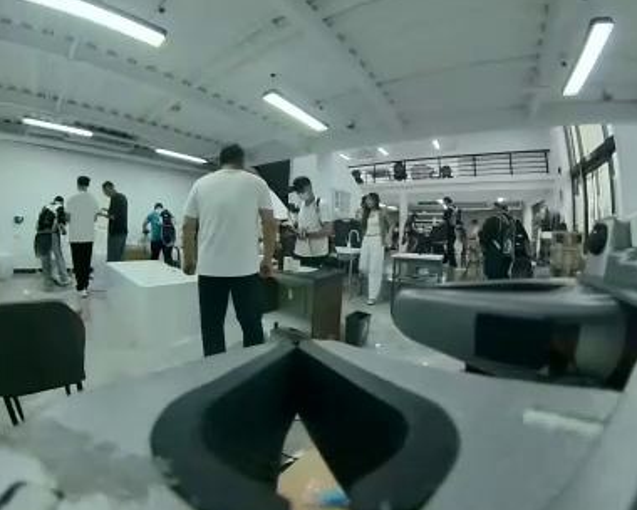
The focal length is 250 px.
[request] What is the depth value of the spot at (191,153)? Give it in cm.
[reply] 437
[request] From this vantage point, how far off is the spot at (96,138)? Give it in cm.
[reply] 337
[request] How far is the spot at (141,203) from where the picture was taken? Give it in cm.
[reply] 463
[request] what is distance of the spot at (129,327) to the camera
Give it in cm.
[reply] 202
